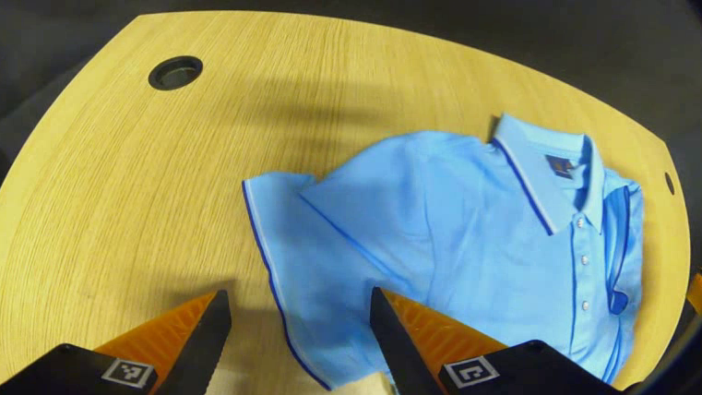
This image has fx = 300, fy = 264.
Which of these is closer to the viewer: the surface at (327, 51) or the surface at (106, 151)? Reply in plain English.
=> The surface at (106, 151) sits closer.
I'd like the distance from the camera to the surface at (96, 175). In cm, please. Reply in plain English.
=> The depth is 16.2 centimetres.
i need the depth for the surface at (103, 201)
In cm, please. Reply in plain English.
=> It's about 15.7 centimetres away.
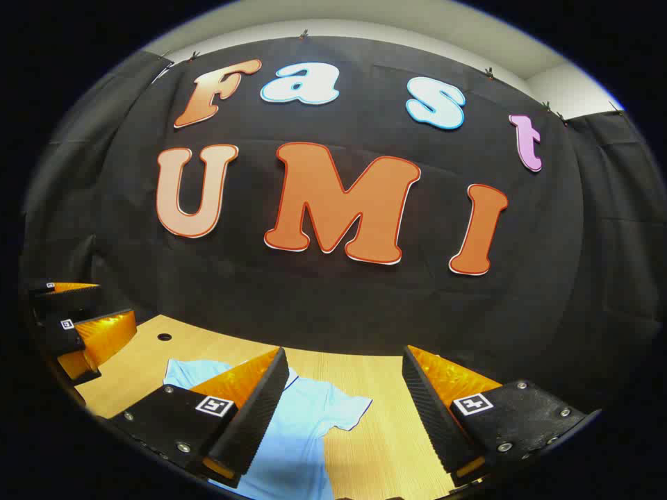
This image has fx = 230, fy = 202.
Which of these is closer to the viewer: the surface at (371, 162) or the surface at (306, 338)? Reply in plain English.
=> The surface at (371, 162) sits closer.
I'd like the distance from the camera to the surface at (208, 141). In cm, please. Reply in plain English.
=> The depth is 50.4 centimetres.
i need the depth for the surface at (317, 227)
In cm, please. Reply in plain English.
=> It's about 56.6 centimetres away.
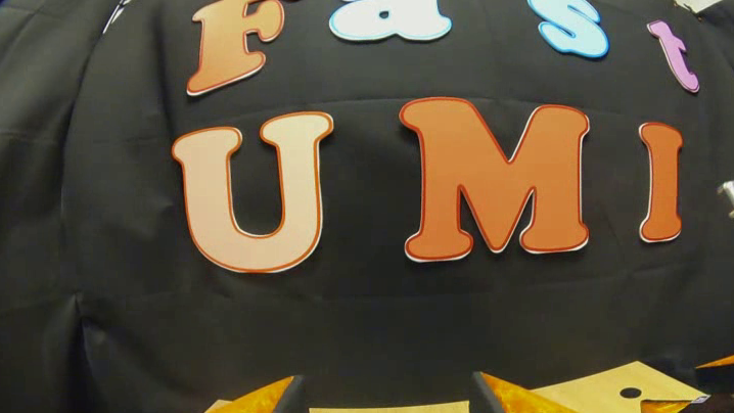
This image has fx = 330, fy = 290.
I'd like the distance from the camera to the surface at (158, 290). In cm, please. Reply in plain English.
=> The depth is 62.6 centimetres.
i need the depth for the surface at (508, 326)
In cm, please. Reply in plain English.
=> It's about 56.4 centimetres away.
